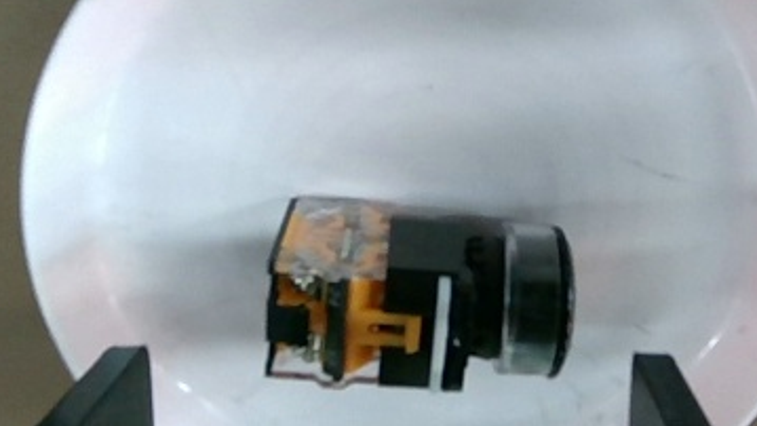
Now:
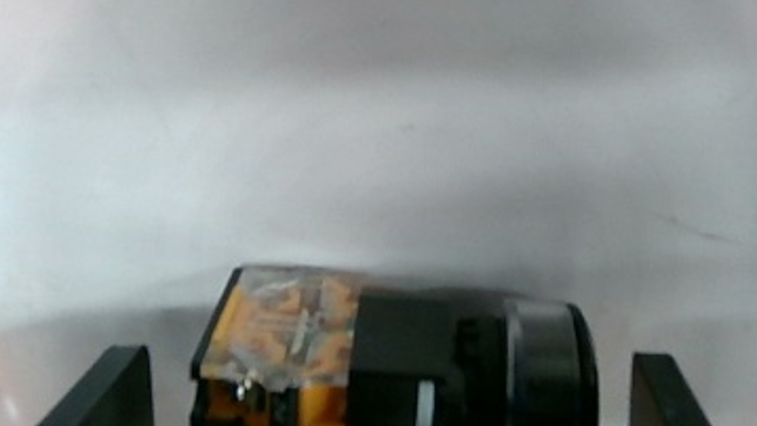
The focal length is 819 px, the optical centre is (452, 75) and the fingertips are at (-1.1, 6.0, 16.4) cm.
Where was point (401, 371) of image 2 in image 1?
[425, 269]
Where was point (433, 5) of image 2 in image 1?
out of view
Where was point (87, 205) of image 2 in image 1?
[176, 148]
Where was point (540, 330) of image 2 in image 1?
[531, 245]
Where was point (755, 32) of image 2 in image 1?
[700, 14]
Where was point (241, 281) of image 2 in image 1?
[297, 208]
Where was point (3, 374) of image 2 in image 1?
[109, 280]
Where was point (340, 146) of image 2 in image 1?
[375, 102]
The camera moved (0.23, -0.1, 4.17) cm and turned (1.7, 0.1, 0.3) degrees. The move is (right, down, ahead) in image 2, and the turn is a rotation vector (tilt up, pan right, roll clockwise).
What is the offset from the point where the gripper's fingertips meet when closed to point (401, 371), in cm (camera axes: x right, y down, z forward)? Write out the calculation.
In image 1: (425, 269)
Lens distortion: small
Without the rotation = (425, 269) rotated by (-1.7, -0.1, -0.3) degrees = (424, 295)
Shift in y = 295 − 371 = -76 px
Pixels from centre = 295 − 75 = 220 px
Depth = (focal length × move down − pixels from centre × move ahead) / shift = (819 × (-0.1) − 220 × 4.17) / (-76) = (-81.9 − 917.4) / (-76) = -999.3 / (-76) = 13.1 cm
Right of the camera = (x − centre x) × depth / focal length = (401 − 452) × 13.1 / 819 = -0.8 cm
Down from the camera = (y − centre y) × depth / focal length = (371 − 75) × 13.1 / 819 = 4.7 cm
Offset = (right, down, depth) − fingertips = (-0.8, 4.7, 13.1) − (-1.1, 6.0, 16.4) = (0.3, -1.3, -3.3) cm
Would the fingertips close on that exact spot? maybe
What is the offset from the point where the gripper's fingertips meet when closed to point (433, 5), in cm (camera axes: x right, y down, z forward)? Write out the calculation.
In image 1: out of view, so can't triangulate
Estimated depth ≈ 14.8 cm
Right of the camera = (x − centre x) × depth / focal length = (433 − 452) × 14.8 / 819 = -0.3 cm
Down from the camera = (y − centre y) × depth / focal length = (5 − 75) × 14.8 / 819 = -1.3 cm
Offset = (right, down, depth) − fingertips = (-0.3, -1.3, 14.8) − (-1.1, 6.0, 16.4) = (0.8, -7.3, -1.6) cm
Would the fingertips close on that exact spot? no
